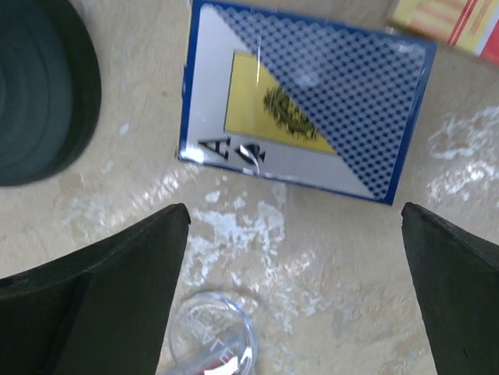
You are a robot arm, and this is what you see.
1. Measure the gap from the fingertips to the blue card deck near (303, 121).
4.4 centimetres
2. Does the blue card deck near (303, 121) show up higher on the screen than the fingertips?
yes
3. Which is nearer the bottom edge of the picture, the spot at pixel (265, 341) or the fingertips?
the spot at pixel (265, 341)
